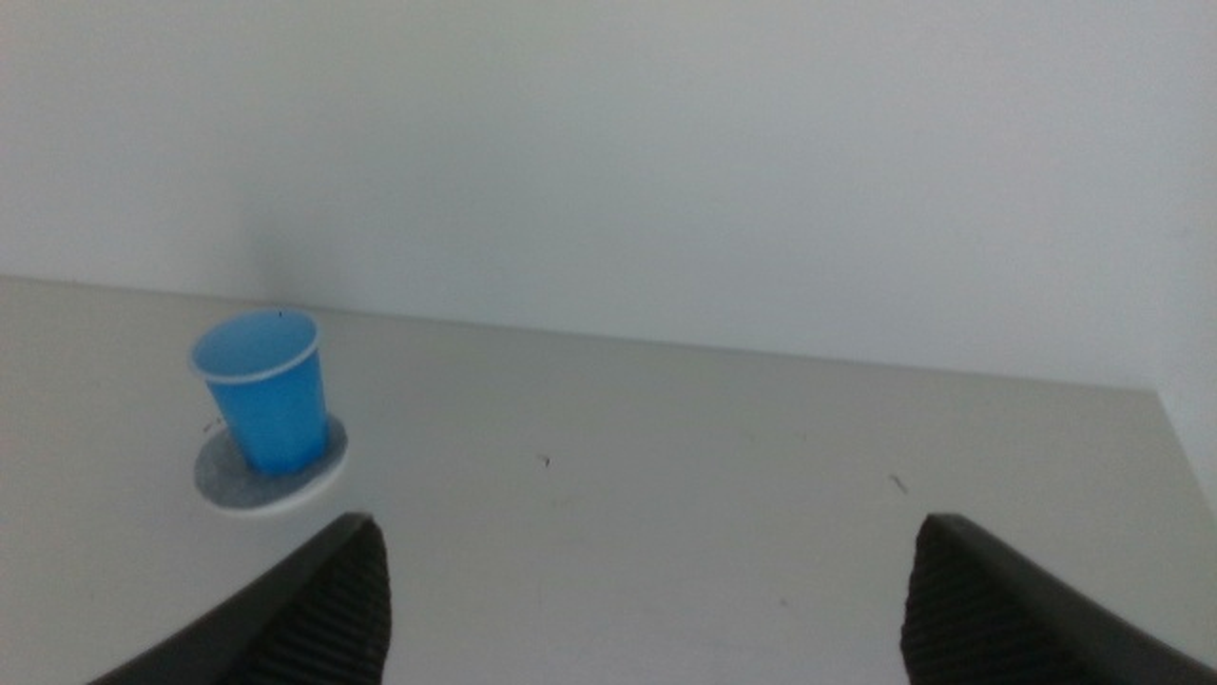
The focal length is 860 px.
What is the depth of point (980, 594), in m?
0.098
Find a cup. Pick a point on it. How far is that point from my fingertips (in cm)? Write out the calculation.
Where the fingertips would meet: pixel (656, 570), depth ≈ 11.9 cm
Cup: pixel (255, 362), depth ≈ 48.3 cm
Forward = object depth - fingertip depth = 48.3 - 11.9 = 36.4 cm
Right of the fingertips ≈ -20.4 cm
Down from the fingertips ≈ -1.9 cm
Distance = √(forward² + right² + down²) = √(36.4² + (-20.4)² + (-1.9)²) = 41.8 cm
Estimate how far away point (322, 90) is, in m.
0.565
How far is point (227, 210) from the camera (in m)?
0.630
